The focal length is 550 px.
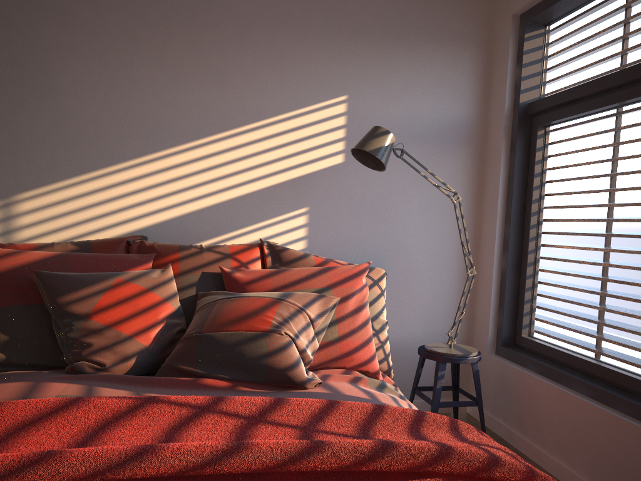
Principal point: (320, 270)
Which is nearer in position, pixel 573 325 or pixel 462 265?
pixel 573 325

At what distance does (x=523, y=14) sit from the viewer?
3.08 metres

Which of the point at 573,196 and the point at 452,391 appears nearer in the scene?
the point at 573,196

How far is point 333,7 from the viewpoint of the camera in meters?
3.09

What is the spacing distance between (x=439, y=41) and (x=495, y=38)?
0.35m

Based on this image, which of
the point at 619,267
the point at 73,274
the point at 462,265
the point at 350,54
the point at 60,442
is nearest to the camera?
the point at 60,442

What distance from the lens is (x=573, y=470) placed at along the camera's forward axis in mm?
2489

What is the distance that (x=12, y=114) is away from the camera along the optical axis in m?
2.81

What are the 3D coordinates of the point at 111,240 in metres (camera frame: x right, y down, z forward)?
(-1.04, -0.15, 2.77)

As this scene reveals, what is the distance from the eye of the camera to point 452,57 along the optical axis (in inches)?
128

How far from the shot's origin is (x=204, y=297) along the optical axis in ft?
8.37

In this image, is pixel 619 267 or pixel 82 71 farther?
pixel 82 71

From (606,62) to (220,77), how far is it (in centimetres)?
193

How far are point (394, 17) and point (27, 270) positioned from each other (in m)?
2.35

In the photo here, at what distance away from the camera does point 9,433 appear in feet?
4.40

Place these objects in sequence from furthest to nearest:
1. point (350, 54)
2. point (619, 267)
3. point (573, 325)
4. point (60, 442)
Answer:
point (350, 54) > point (573, 325) > point (619, 267) > point (60, 442)

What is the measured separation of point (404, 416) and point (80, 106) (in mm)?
2332

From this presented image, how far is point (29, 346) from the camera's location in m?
2.20

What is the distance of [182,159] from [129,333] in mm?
1181

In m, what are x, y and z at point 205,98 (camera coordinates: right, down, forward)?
(-0.62, -0.93, 3.00)

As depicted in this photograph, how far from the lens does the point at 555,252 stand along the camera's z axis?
9.66 feet

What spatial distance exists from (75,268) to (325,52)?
1.77 meters

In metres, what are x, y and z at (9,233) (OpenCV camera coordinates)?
(-1.60, -0.19, 2.86)
